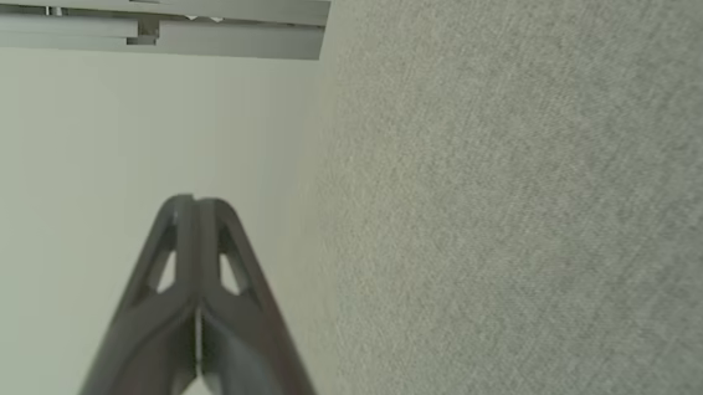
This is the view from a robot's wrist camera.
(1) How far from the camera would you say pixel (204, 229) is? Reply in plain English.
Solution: About 3.6 in from the camera.
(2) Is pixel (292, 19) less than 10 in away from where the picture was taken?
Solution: no
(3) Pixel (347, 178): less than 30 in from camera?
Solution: yes
